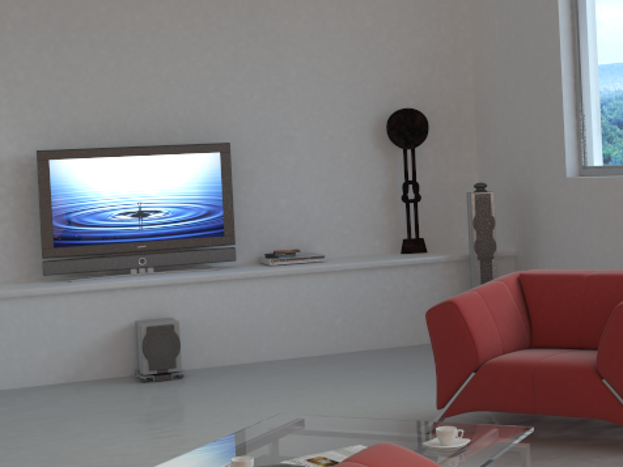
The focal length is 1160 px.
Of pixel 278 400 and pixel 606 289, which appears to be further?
pixel 278 400

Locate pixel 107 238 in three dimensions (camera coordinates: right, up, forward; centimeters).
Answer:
(-143, -3, 834)

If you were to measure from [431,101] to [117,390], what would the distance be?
136 inches

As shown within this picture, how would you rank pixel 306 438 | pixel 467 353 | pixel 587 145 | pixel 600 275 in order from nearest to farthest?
pixel 306 438
pixel 467 353
pixel 600 275
pixel 587 145

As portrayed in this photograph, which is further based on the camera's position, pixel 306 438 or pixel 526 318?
pixel 526 318

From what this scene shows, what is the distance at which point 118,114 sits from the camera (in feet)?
28.1

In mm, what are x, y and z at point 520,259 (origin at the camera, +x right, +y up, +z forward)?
(1582, -199, 8722)

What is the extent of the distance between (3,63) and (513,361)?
4.61 metres

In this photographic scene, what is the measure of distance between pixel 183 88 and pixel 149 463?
3.78 metres

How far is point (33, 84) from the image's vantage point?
8394 millimetres

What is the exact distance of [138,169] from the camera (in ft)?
27.5

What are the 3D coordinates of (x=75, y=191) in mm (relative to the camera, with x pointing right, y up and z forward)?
(-1646, 297, 8270)

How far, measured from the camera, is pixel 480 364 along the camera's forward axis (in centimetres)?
558

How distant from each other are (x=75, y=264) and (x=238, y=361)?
1.33 m

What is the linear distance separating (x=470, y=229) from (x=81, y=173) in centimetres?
281

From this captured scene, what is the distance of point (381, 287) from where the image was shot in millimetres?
8537

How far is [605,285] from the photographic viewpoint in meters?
5.86

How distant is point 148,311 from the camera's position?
8.09 meters

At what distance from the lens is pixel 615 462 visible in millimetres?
5041

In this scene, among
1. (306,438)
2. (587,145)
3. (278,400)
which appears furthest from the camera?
(587,145)

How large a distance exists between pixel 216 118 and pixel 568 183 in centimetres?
268

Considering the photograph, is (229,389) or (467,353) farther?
(229,389)

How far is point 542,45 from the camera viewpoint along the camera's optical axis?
8125 mm
